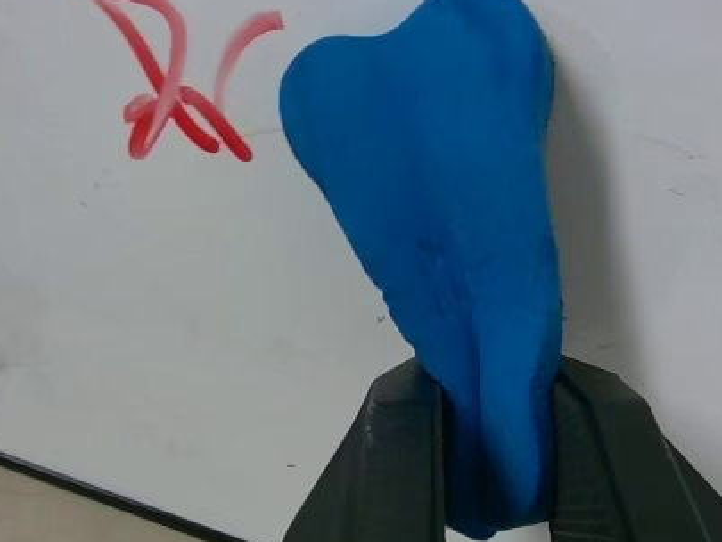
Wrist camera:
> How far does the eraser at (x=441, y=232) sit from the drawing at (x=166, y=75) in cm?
It's about 5.5 centimetres.
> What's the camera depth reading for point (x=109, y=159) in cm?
I'd say 12.3 centimetres.
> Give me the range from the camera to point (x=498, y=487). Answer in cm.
About 8.4 centimetres.
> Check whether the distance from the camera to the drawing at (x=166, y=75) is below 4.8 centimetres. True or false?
False.
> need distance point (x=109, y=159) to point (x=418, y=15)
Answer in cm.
~6.1 centimetres
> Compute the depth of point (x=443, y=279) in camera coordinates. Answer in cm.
It's about 8.8 centimetres away.
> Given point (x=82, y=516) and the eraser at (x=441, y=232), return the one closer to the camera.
The eraser at (x=441, y=232), by the look of it.
